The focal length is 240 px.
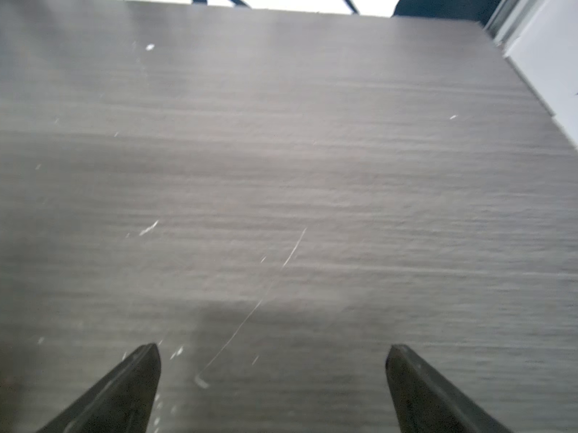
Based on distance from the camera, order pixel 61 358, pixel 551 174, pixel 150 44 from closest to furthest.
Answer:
pixel 61 358 → pixel 551 174 → pixel 150 44

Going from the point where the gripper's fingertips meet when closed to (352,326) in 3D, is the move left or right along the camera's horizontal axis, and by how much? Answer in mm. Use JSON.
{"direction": "right", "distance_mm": 38}

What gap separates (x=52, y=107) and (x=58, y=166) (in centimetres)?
6.9

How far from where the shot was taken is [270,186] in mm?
176

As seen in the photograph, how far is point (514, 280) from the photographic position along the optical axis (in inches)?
6.13

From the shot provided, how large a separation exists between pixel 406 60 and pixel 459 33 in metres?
0.113

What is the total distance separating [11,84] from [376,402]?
1.194ft

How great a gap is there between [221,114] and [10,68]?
0.214 meters

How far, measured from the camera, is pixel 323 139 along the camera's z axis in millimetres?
205

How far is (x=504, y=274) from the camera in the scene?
157mm

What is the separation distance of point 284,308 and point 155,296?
0.071 metres

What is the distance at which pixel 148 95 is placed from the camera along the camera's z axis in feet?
0.708

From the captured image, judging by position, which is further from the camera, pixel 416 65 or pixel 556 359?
pixel 416 65

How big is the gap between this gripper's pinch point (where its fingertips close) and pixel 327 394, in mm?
42

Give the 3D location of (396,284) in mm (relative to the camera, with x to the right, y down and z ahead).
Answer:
(63, 38, 147)

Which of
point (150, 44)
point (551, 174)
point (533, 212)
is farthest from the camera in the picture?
point (150, 44)

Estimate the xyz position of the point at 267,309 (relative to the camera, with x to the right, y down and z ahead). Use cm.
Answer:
(-1.3, 4.8, 13.3)

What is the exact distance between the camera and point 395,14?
34.5cm

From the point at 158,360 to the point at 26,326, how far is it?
3.57 inches

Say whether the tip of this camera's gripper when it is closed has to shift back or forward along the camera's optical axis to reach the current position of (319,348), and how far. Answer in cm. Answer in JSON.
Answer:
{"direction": "forward", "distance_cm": 3.1}

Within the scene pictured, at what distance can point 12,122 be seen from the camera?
186mm

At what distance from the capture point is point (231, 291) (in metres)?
0.136

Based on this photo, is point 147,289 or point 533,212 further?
point 533,212

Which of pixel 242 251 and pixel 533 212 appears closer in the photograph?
pixel 242 251

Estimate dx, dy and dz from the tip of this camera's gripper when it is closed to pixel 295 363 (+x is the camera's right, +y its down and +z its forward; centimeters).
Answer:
(0.7, 1.8, 2.7)

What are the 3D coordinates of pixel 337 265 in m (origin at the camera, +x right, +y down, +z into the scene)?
(0.029, 0.028, 0.150)

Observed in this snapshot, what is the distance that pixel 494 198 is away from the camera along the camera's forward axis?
189 mm
